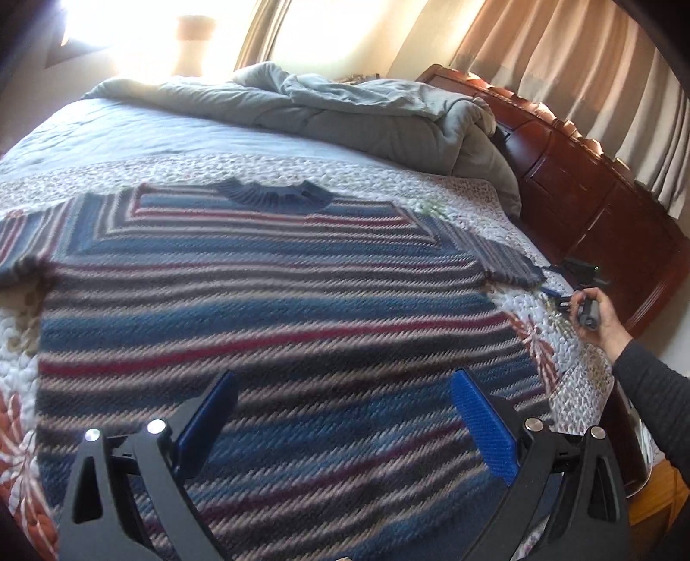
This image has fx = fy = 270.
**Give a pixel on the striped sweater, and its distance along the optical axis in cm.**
(268, 311), 20.0 centimetres

